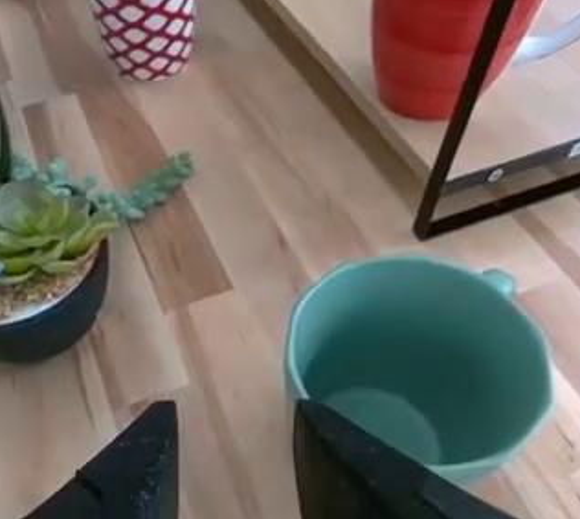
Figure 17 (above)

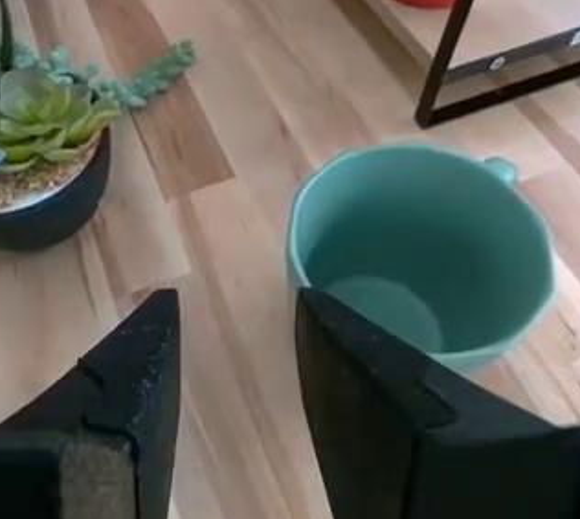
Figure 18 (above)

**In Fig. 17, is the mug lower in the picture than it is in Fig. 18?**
Yes

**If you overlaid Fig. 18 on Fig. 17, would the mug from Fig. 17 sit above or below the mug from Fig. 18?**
Below

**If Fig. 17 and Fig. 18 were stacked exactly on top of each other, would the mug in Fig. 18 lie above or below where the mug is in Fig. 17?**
Above

